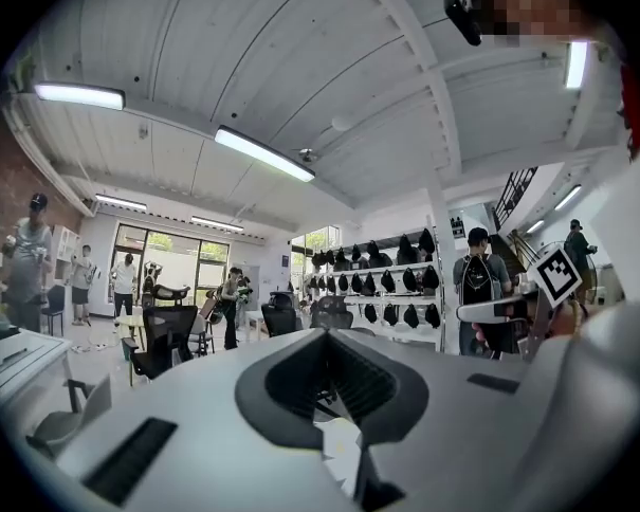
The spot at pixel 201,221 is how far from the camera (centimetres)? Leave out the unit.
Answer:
283.1
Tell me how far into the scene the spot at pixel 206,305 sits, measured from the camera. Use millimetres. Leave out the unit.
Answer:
2510
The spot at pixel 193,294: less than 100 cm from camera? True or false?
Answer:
False
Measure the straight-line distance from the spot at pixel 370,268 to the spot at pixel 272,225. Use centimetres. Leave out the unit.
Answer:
254.6
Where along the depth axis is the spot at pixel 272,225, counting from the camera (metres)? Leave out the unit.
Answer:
3.683
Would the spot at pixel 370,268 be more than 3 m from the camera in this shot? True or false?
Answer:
False
